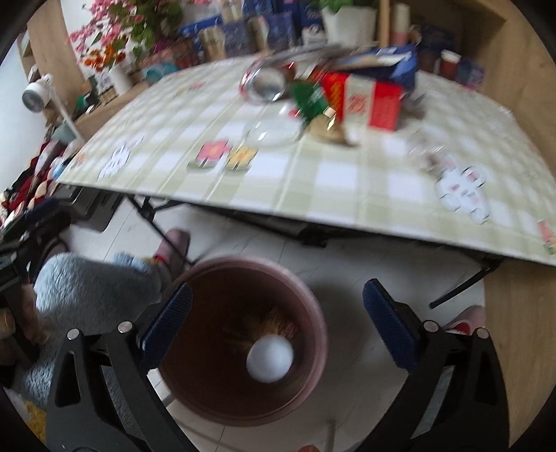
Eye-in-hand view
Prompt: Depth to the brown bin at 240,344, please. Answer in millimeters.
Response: It's about 411 mm away.

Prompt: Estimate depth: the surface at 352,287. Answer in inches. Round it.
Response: It's about 23 in away.

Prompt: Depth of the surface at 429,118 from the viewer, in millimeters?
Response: Around 232 mm.

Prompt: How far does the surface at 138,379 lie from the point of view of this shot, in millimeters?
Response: 38 mm.

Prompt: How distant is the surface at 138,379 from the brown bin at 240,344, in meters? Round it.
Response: Around 0.44 m, point to point.

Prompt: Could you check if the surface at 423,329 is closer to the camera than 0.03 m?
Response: No.

